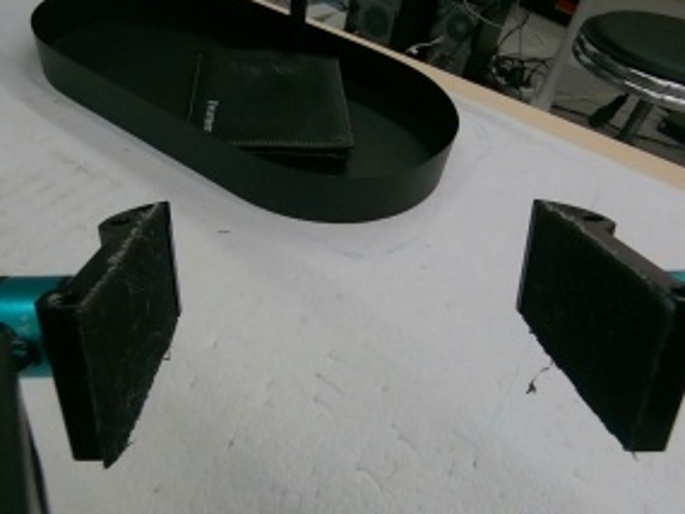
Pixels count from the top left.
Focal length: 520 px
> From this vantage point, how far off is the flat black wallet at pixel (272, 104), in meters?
0.314 m, roughly.
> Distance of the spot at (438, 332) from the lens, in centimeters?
Close to 23.0 cm.
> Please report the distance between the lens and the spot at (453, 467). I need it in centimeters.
Somewhere near 18.6 cm.
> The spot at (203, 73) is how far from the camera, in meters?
Maybe 0.330 m.
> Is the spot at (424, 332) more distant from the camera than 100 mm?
yes
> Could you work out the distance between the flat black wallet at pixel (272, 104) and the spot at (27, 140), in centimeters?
The distance is about 14.0 cm.
